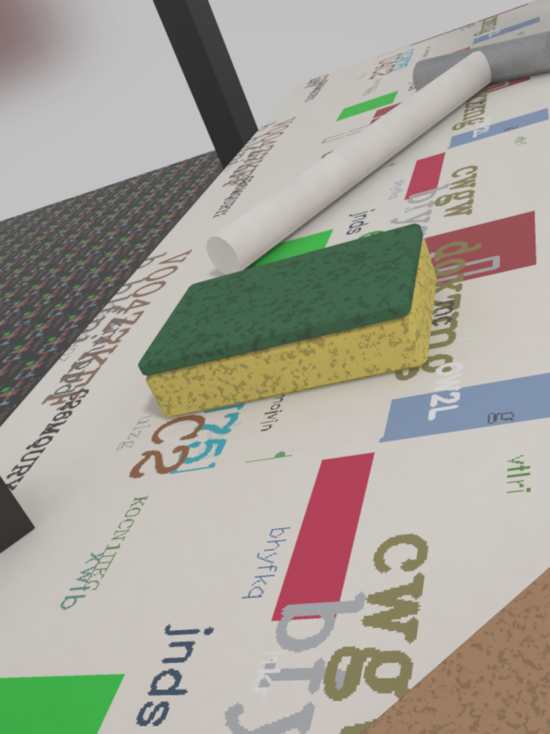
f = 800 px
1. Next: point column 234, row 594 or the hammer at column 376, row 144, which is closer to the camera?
Point column 234, row 594 sits closer.
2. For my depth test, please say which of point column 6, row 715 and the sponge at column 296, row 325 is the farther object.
The sponge at column 296, row 325 is further.
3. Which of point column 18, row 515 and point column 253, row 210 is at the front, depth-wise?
It looks like point column 18, row 515 is nearer.
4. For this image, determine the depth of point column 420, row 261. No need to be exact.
Close to 32 cm.
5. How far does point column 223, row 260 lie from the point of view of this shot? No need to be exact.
Approximately 44 cm.
